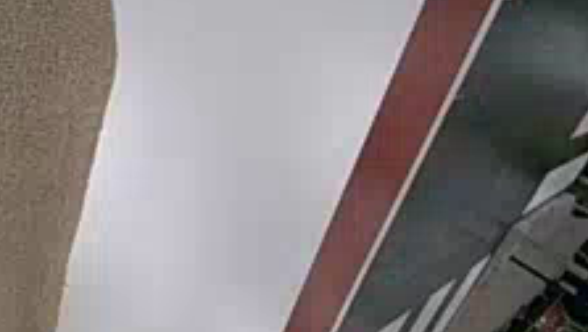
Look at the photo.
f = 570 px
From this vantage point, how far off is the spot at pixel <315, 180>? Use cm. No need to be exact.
56 centimeters, roughly.
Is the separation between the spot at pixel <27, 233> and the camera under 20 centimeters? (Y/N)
N
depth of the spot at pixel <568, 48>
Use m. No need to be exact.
I'd say 4.30 meters.
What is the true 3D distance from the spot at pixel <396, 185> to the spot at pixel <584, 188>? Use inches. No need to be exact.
Close to 228 inches.
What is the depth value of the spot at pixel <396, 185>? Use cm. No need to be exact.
The spot at pixel <396, 185> sits about 325 centimeters away.
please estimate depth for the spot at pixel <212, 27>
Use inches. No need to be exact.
Roughly 14 inches from the viewpoint.
